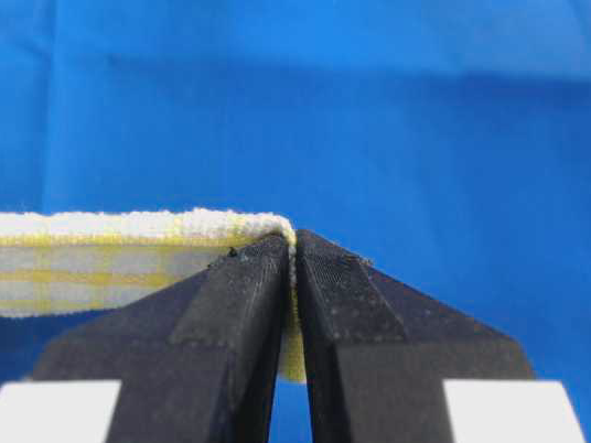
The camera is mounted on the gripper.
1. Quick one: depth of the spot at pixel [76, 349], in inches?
Looks like 3.5 inches.
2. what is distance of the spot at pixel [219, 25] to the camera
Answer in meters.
It's about 0.332 meters away.
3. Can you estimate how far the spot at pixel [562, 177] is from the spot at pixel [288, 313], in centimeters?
Close to 22.9 centimeters.
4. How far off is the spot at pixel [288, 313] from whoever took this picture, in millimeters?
About 154 millimeters from the camera.
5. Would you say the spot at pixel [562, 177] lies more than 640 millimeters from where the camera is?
no
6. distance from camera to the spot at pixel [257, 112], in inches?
Around 12.4 inches.
